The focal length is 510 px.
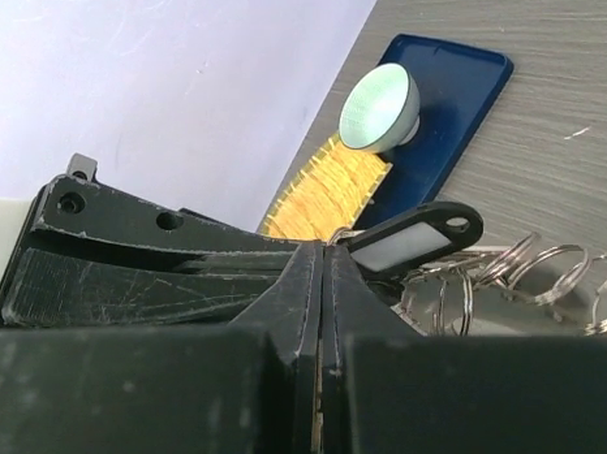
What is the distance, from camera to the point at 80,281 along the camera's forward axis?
166mm

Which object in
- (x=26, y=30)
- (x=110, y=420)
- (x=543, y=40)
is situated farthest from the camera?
(x=26, y=30)

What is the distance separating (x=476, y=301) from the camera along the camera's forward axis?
435mm

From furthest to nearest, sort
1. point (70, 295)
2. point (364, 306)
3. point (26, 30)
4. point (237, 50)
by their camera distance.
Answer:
1. point (237, 50)
2. point (26, 30)
3. point (70, 295)
4. point (364, 306)

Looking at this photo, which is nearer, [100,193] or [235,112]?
[100,193]

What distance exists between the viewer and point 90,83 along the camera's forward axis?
0.679 m

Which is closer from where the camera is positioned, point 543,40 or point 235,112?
point 543,40

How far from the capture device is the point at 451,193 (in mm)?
514

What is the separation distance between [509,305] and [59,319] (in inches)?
13.90

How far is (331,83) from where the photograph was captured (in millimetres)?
833

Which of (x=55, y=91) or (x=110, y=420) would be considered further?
(x=55, y=91)

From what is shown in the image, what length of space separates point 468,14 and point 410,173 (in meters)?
0.209

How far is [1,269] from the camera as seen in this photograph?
176 mm

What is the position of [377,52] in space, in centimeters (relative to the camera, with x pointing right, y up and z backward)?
(10.5, 24.9, -70.8)

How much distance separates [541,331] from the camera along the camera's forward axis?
39.0 cm

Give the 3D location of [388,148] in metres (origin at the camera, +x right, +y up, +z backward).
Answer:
(0.104, 0.095, -0.610)

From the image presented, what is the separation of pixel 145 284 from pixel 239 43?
25.49 inches

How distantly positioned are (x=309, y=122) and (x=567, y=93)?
0.461 meters

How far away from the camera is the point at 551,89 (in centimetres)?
46.0

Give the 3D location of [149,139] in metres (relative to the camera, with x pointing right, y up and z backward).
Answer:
(-0.220, 0.126, -0.737)

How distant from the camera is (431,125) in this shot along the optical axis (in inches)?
22.34

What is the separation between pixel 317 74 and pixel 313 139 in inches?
5.04
